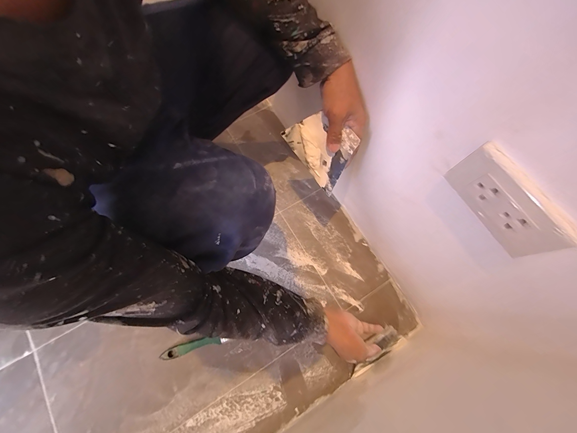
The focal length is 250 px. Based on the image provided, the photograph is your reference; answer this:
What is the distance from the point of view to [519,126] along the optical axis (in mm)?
220

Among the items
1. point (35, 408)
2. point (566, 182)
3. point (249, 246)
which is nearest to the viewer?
point (566, 182)

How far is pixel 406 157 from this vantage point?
36.5 centimetres

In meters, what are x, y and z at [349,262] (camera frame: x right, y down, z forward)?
(0.148, 0.112, 0.607)

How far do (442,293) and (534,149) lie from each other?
0.992 feet

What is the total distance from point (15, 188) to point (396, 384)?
560 mm

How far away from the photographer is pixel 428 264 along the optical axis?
1.447 feet

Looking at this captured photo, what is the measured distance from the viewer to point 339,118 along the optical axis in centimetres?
36.9

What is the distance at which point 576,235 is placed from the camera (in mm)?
220

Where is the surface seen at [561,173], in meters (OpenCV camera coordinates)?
(0.231, -0.036, 0.211)

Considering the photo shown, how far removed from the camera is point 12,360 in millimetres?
531

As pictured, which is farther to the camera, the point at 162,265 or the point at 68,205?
the point at 162,265

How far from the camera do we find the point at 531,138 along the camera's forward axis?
21.6cm

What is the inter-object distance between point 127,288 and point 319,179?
1.062ft

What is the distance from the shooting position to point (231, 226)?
0.28 meters

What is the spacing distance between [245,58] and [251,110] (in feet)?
1.15

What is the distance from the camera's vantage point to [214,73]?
416mm

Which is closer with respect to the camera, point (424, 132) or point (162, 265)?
point (162, 265)

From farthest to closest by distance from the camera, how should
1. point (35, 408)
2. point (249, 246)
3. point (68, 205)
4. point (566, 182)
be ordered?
point (35, 408) → point (249, 246) → point (566, 182) → point (68, 205)

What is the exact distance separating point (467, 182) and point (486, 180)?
2.2 cm

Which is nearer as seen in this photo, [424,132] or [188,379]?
[424,132]

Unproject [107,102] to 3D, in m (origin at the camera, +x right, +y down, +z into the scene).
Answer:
(-0.159, -0.099, 0.218)

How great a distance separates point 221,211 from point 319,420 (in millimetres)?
456
